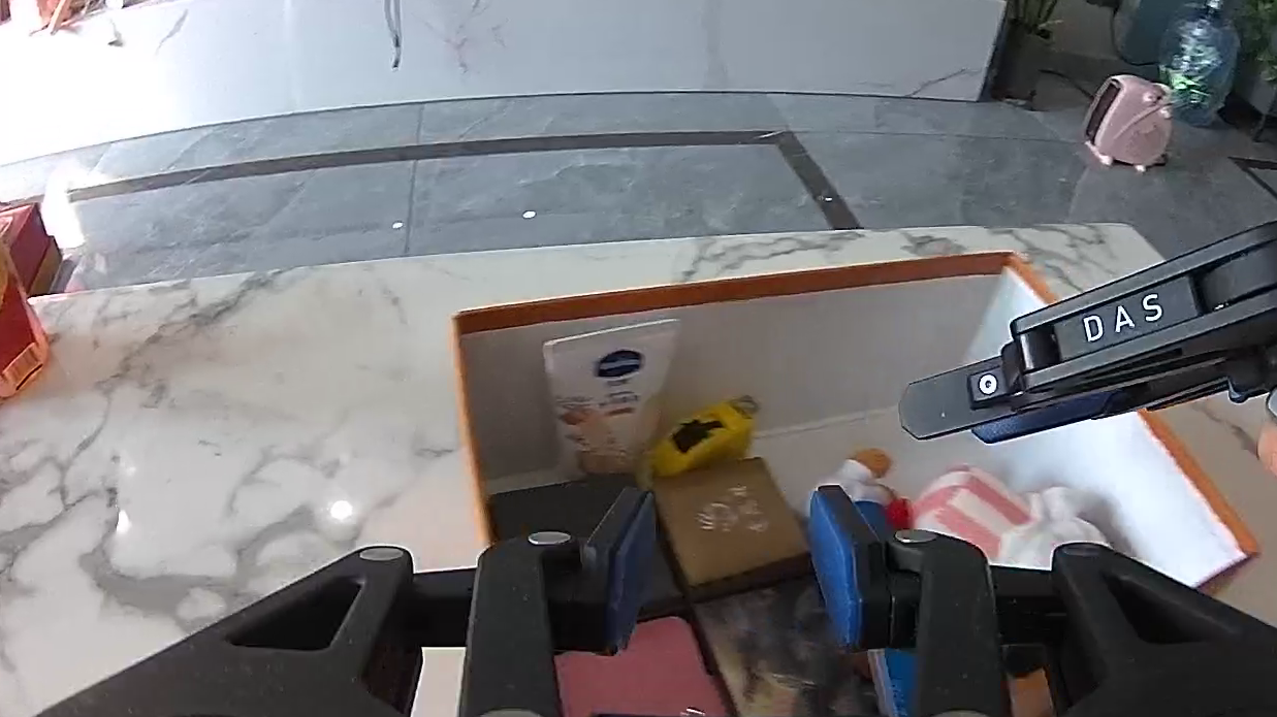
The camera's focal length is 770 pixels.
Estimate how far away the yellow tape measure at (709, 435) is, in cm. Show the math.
Real span ≈ 5.2 cm
Edges: (653, 452), (755, 423)
Apparent span = sqrt((755 - 653)^2 + (452 - 423)^2) = 106 px
Depth = focal length * real span / apparent span = 770 * 5.2 / 106 = 37.8 cm
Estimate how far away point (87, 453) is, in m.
0.34
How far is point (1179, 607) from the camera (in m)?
0.08
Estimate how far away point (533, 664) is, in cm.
7.1
